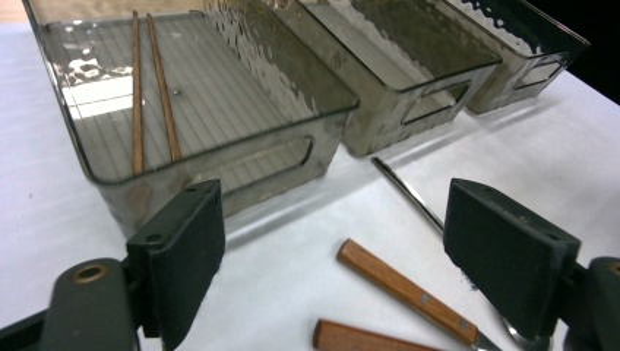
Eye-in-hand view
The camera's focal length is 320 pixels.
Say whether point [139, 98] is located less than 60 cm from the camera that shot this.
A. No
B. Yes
B

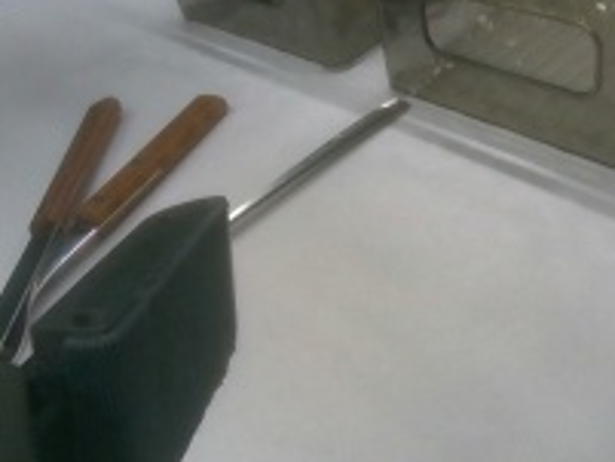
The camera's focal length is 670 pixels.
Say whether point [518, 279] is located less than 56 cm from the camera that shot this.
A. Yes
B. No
A

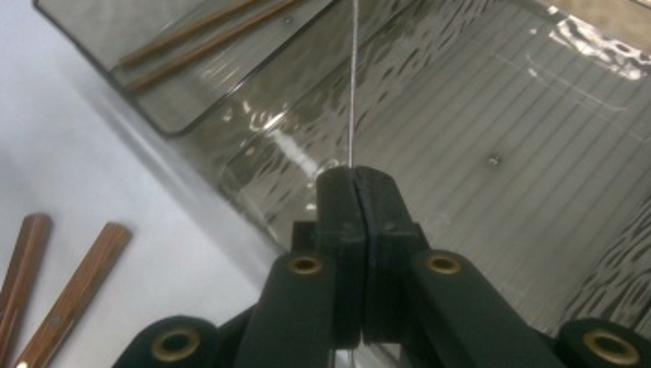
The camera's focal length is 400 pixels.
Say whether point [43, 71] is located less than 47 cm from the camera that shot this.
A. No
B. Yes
B

